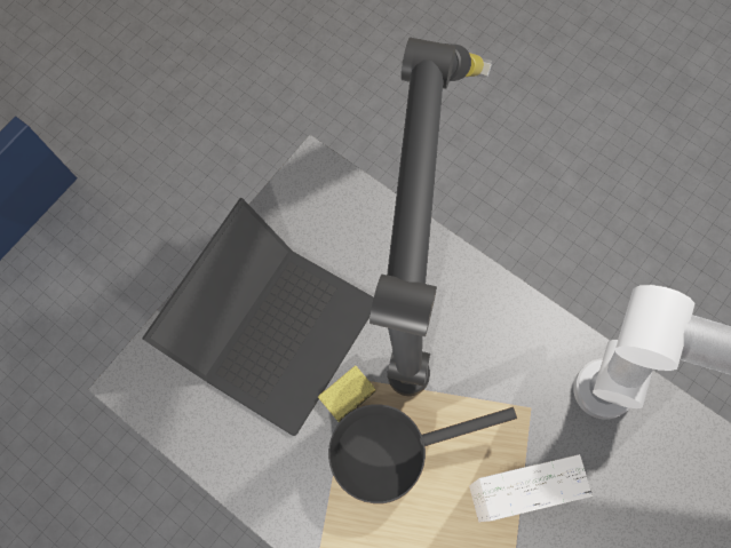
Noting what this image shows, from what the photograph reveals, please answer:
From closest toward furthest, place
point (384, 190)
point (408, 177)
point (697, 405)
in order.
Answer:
point (408, 177)
point (697, 405)
point (384, 190)

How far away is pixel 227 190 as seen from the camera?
2648 mm

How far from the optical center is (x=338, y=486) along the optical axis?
1448 millimetres

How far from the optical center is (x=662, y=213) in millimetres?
2546

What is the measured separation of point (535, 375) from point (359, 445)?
35.9 cm

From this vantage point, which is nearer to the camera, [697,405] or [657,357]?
[657,357]

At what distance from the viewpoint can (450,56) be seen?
1.09 metres

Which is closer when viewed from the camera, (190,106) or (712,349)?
(712,349)

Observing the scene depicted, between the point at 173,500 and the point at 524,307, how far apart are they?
4.398 feet

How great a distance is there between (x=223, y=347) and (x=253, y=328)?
0.07 m

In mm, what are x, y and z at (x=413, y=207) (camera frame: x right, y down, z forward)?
(59, -81, 964)

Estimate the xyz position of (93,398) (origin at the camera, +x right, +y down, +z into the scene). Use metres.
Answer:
(-0.848, 0.389, 2.449)

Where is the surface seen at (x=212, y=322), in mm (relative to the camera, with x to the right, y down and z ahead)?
(-288, 90, 1477)

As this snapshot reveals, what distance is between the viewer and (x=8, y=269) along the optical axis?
8.525ft

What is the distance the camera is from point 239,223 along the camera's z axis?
4.768 feet

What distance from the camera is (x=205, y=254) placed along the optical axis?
1413 mm

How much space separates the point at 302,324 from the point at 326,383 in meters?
0.13

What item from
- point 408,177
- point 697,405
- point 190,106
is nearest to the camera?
point 408,177

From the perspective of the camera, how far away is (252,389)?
1502 millimetres

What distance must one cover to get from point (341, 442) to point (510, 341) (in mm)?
377

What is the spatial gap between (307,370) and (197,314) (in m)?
0.24

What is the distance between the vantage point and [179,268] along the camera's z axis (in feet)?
8.43

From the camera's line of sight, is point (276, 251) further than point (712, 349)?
Yes
